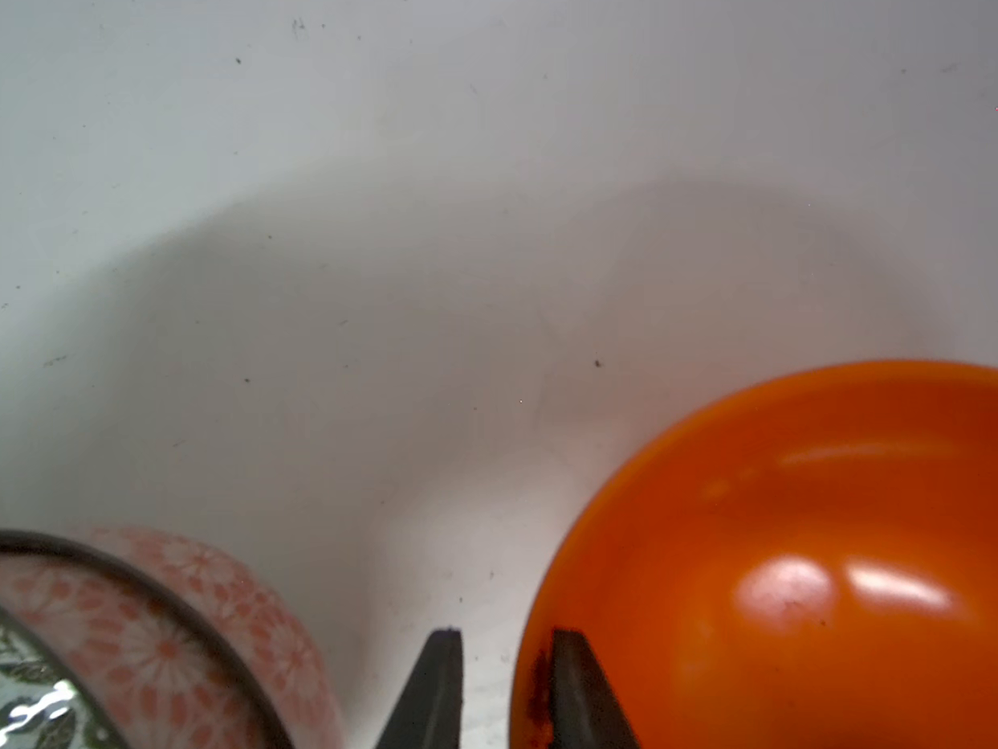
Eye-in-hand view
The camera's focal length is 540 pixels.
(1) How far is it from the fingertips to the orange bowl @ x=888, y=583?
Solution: around 7.5 cm
